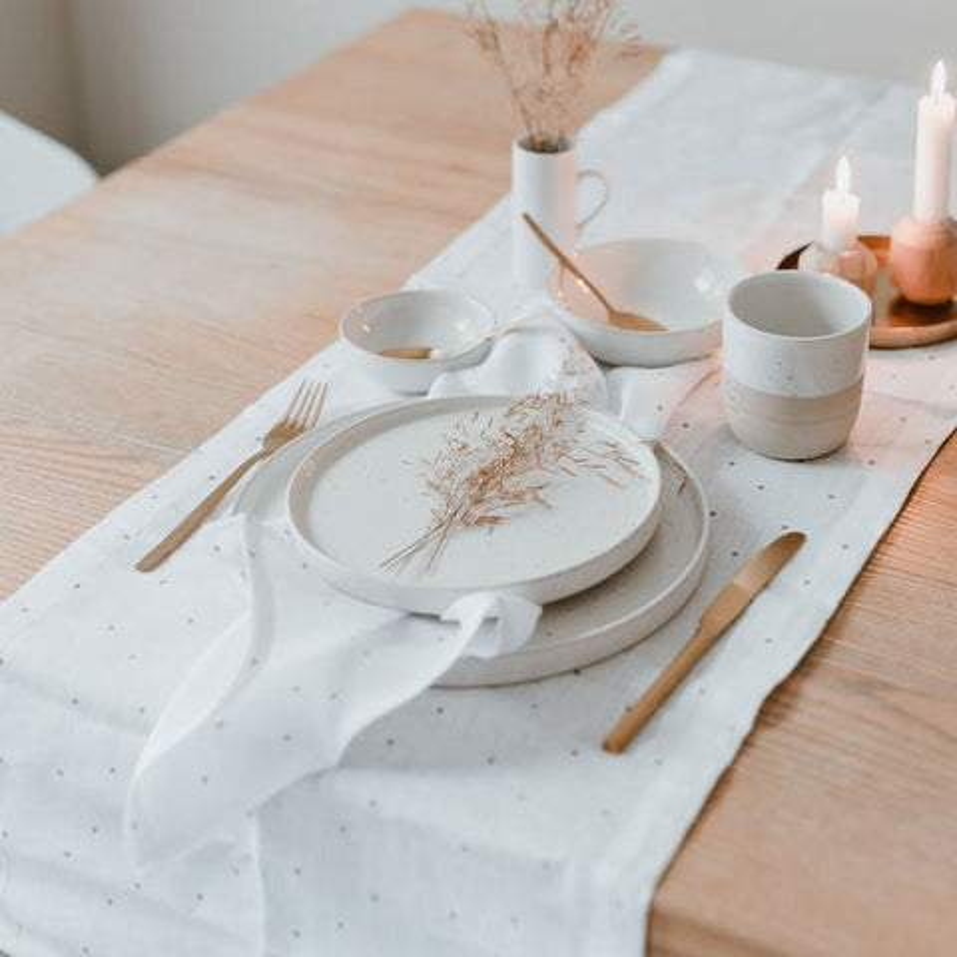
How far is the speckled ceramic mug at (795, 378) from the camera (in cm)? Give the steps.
Opposite edges: (795, 270), (795, 461)
Actual size ≈ 13.1 cm
Size in the image = 461 - 270 = 191 px
Focal length ≈ 1660 px
Distance = focal length * actual size / size in the image = 1660 * 13.1 / 191 = 113.9 cm
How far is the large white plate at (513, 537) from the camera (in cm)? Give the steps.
Opposite edges: (288, 521), (661, 481)
Actual size ≈ 23.4 cm
Size in the image = sqrt((661 - 288)^2 + (521 - 481)^2) = 375 px
Distance = focal length * actual size / size in the image = 1660 * 23.4 / 375 = 103.6 cm
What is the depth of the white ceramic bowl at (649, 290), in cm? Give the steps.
Opposite edges: (549, 285), (732, 285)
Actual size ≈ 15.1 cm
Size in the image = 732 - 549 = 183 px
Distance = focal length * actual size / size in the image = 1660 * 15.1 / 183 = 137.0 cm
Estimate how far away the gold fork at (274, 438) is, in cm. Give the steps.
Opposite edges: (325, 383), (151, 571)
Actual size ≈ 18.1 cm
Size in the image = sqrt((325 - 151)^2 + (571 - 383)^2) = 256 px
Distance = focal length * actual size / size in the image = 1660 * 18.1 / 256 = 117.4 cm
